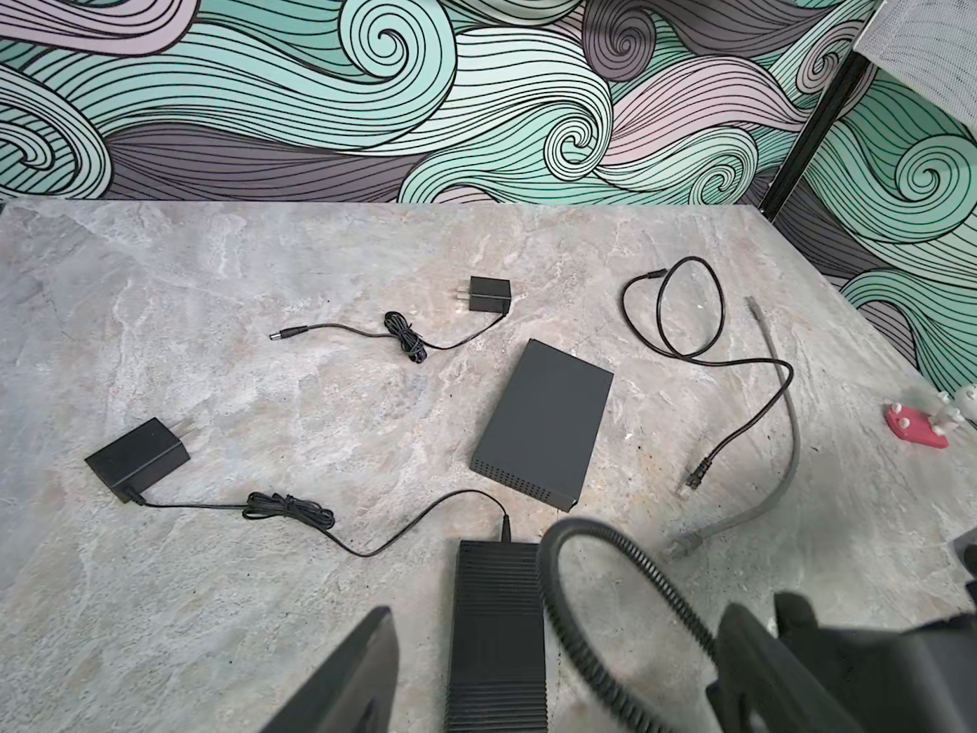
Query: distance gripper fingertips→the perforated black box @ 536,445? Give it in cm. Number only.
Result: 35.4
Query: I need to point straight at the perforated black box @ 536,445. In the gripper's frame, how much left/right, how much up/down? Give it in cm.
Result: 1.5 to the left and 18.5 down
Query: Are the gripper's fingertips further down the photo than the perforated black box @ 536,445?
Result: yes
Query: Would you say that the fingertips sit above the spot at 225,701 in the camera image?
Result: yes
